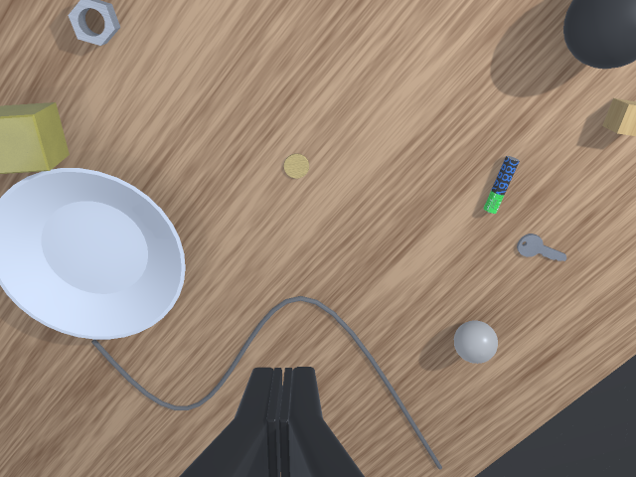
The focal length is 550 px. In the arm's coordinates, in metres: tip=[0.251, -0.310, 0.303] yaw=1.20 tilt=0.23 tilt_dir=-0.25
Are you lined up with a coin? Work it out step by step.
Coin: pixel (296, 166)
Where the gripper would land: (290, 143)
Offset right in the image: about 0.003 m
Offset up in the image: about -0.017 m
Image right, in the arm's axes = (cos(yaw), sin(yaw)) = (cos(1.20), sin(1.20)) = (0.362, 0.932)
Image up, in the arm's axes = (-sin(yaw), cos(yaw)) = (-0.932, 0.362)
Move = offset right * image right + offset up * image up = 0.003 * (0.362, 0.932) + (-0.017) * (-0.932, 0.362) = (0.017, -0.003) m
New position = tip + move = (0.251, -0.310) + (0.017, -0.003) = (0.268, -0.313) m
Length of the move = sqrt(0.017^2 + (-0.003)^2) = 0.017 m
Lined up (within 0.02 m)? 0.017 < 0.02, so yes
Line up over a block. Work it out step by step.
Block: pixel (23, 137)
Where the gripper would land: (290, 143)
Offset right in the image: about -0.174 m
Offset up in the image: about 0.020 m
Image right, in the arm's axes = (cos(yaw), sin(yaw)) = (cos(1.20), sin(1.20)) = (0.362, 0.932)
Image up, in the arm's axes = (-sin(yaw), cos(yaw)) = (-0.932, 0.362)
Move = offset right * image right + offset up * image up = -0.174 * (0.362, 0.932) + 0.020 * (-0.932, 0.362) = (-0.082, -0.155) m
New position = tip + move = (0.251, -0.310) + (-0.082, -0.155) = (0.169, -0.465) m
Length of the move = sqrt((-0.082)^2 + (-0.155)^2) = 0.175 m
Already lined up (within 0.02 m)? 0.175 >= 0.02, so no
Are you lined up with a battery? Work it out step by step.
Battery: pixel (501, 184)
Where the gripper would land: (290, 143)
Offset right in the image: about 0.158 m
Offset up in the image: about -0.033 m
Image right, in the arm's axes = (cos(yaw), sin(yaw)) = (cos(1.20), sin(1.20)) = (0.362, 0.932)
Image up, in the arm's axes = (-sin(yaw), cos(yaw)) = (-0.932, 0.362)
Move = offset right * image right + offset up * image up = 0.158 * (0.362, 0.932) + (-0.033) * (-0.932, 0.362) = (0.088, 0.135) m
New position = tip + move = (0.251, -0.310) + (0.088, 0.135) = (0.339, -0.175) m
Length of the move = sqrt(0.088^2 + 0.135^2) = 0.161 m
Lined up (within 0.02 m)? 0.161 >= 0.02, so no
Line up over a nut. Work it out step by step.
Nut: pixel (82, 27)
Where the gripper would land: (290, 143)
Offset right in the image: about -0.133 m
Offset up in the image: about 0.085 m
Image right, in the arm's axes = (cos(yaw), sin(yaw)) = (cos(1.20), sin(1.20)) = (0.362, 0.932)
Image up, in the arm's axes = (-sin(yaw), cos(yaw)) = (-0.932, 0.362)
Move = offset right * image right + offset up * image up = -0.133 * (0.362, 0.932) + 0.085 * (-0.932, 0.362) = (-0.127, -0.093) m
New position = tip + move = (0.251, -0.310) + (-0.127, -0.093) = (0.124, -0.403) m
Length of the move = sqrt((-0.127)^2 + (-0.093)^2) = 0.157 m
Already lined up (within 0.02 m)? 0.157 >= 0.02, so no
